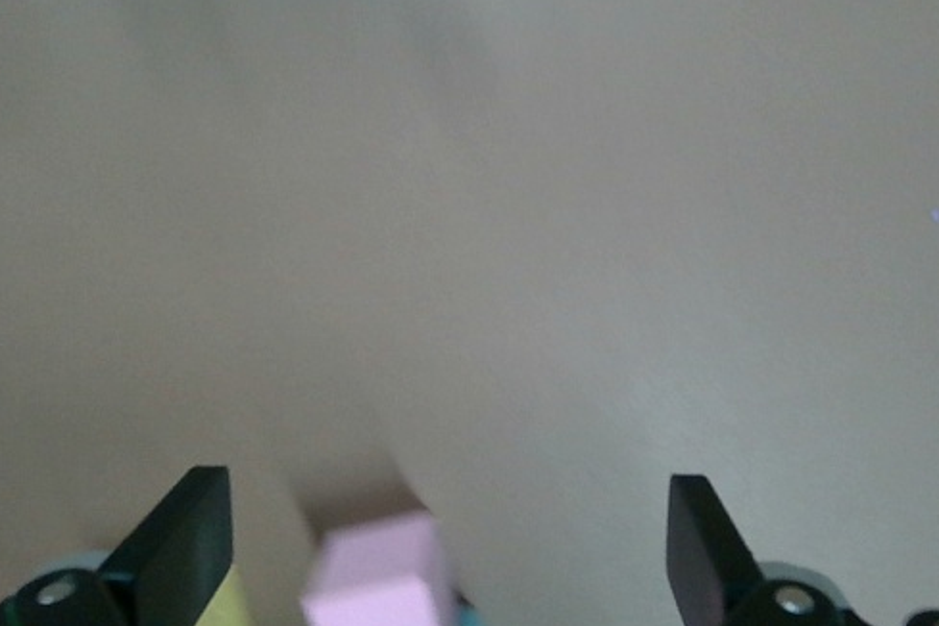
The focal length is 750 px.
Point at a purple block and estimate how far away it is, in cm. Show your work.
Position in the image: (379, 598)
Endpoints: (310, 624), (451, 592)
Apparent span = sqrt((451 - 310)**2 + (624 - 592)**2) = 145 px
Real span ~ 7.5 cm
Depth = focal length * real span / apparent span = 750 * 7.5 / 145 = 38.8 cm
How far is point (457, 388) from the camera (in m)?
0.408
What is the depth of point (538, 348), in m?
0.404
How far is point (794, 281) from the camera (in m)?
0.399
